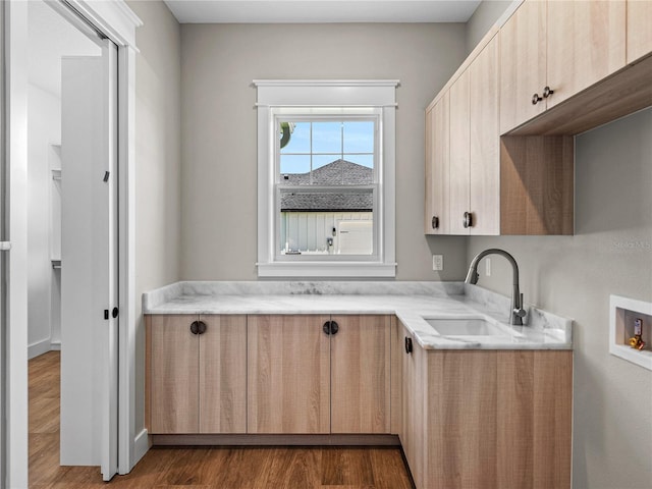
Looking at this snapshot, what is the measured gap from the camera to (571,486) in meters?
1.88

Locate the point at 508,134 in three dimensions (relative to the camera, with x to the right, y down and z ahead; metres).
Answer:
(0.74, -0.44, 1.84)

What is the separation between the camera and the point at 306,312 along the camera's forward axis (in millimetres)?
2609

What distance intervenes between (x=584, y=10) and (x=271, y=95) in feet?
7.49

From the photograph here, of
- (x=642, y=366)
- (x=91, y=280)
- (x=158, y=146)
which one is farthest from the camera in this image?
(x=158, y=146)

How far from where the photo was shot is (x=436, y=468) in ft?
6.15

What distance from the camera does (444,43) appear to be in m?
3.22

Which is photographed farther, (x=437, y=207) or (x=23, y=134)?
(x=437, y=207)

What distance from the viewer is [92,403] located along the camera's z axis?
2383mm

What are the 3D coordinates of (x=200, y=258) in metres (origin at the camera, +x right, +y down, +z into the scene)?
(-0.90, 0.10, 3.25)

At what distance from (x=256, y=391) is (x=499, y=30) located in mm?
2189

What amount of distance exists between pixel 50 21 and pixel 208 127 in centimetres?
111

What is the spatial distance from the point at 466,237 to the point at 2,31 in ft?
9.13

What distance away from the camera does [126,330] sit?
7.97 feet

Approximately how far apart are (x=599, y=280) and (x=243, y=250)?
2.24 m

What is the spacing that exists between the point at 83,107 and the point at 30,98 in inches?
63.1

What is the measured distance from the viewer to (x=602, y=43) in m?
1.17

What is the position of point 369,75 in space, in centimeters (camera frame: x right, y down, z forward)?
(31, -119, 323)

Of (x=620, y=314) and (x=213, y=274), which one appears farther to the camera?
(x=213, y=274)

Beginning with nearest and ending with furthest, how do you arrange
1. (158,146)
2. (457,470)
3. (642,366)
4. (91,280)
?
(642,366)
(457,470)
(91,280)
(158,146)

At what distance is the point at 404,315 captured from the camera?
8.16 feet

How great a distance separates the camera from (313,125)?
3.33 m

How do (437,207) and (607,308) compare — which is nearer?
(607,308)
